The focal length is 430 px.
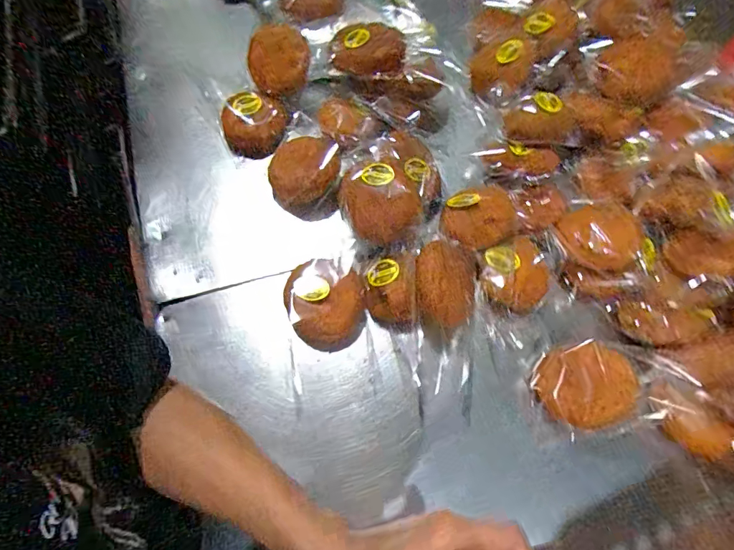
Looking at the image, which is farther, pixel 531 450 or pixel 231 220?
pixel 231 220

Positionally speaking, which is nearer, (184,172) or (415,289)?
(415,289)

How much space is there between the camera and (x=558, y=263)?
528 millimetres

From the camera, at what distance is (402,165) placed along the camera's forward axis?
1.777ft

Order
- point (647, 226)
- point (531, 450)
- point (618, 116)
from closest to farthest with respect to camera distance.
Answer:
point (531, 450), point (647, 226), point (618, 116)

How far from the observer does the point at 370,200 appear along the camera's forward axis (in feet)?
1.68

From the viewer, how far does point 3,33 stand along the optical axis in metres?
0.64

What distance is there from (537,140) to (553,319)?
22.7cm

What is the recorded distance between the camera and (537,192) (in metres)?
0.56

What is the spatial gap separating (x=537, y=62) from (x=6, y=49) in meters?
0.80

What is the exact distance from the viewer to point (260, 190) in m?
0.58

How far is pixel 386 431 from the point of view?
474 millimetres

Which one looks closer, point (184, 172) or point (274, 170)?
point (274, 170)

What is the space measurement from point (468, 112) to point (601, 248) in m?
0.28

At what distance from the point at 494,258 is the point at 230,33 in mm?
807

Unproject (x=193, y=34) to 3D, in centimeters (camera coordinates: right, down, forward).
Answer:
(-37.9, -52.5, 93.8)

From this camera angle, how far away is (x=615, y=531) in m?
0.46

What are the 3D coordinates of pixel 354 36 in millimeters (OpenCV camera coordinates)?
(-17, -323, 581)

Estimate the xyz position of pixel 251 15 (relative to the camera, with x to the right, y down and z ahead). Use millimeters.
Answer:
(-226, -506, 837)

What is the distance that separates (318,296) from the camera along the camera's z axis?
1.631ft

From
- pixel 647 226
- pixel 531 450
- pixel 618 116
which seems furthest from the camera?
pixel 618 116

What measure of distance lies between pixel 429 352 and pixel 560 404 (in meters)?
0.15

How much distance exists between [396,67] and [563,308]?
389 mm
